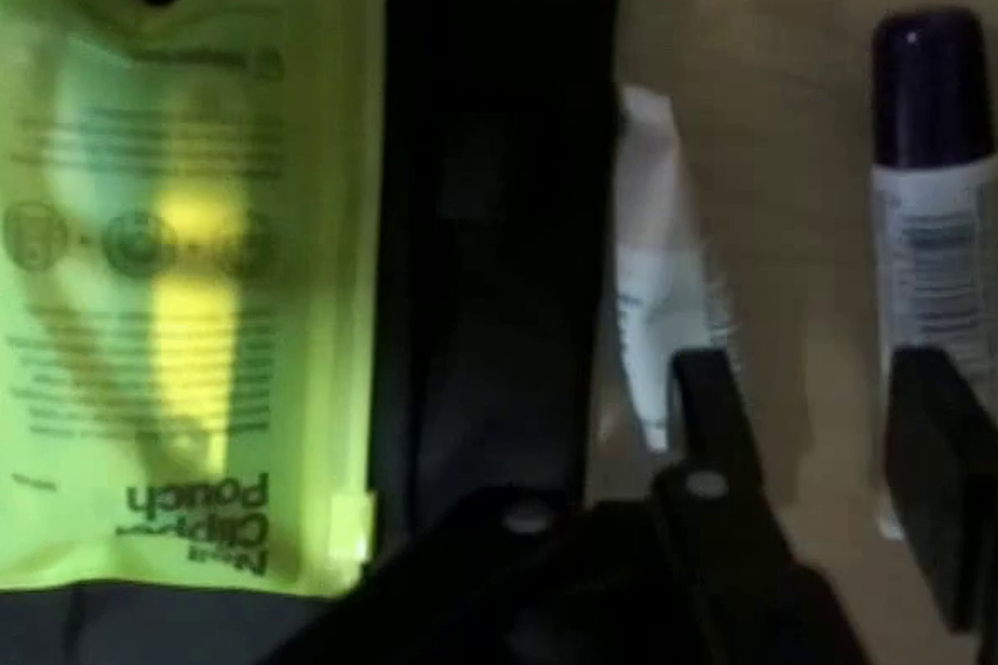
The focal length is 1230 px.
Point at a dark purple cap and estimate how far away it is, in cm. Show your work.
Location: (931, 95)
Endpoints: (926, 7), (936, 168)
Size in pixels = sqrt((936 - 926)^2 + (168 - 7)^2) = 161 px
True size: about 2.3 cm
Distance = focal length * true size / size in pixels = 1230 * 2.3 / 161 = 17.6 cm
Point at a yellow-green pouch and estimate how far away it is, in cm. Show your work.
Location: (164, 278)
Endpoints: (154, 585), (160, 6)
Size in pixels = sqrt((160 - 154)^2 + (585 - 6)^2) = 579 px
True size: about 8.4 cm
Distance = focal length * true size / size in pixels = 1230 * 8.4 / 579 = 17.8 cm
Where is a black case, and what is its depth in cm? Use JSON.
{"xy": [509, 175], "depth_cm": 18.6}
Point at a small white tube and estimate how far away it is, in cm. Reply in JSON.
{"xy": [658, 244], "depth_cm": 19.5}
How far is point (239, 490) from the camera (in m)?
0.184
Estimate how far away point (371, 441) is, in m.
0.192
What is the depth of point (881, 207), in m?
0.182
